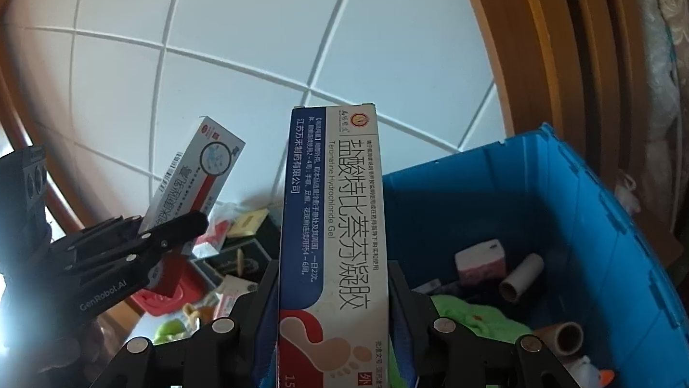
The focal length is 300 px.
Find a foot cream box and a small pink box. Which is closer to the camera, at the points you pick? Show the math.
Foot cream box: at (335, 262), depth ≈ 10.3 cm
Small pink box: at (480, 262), depth ≈ 46.9 cm
Compare the depths: 10.3 < 46.9
Closer to the camera: foot cream box
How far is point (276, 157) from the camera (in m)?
0.807
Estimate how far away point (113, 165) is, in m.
0.845
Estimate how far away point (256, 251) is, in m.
0.806
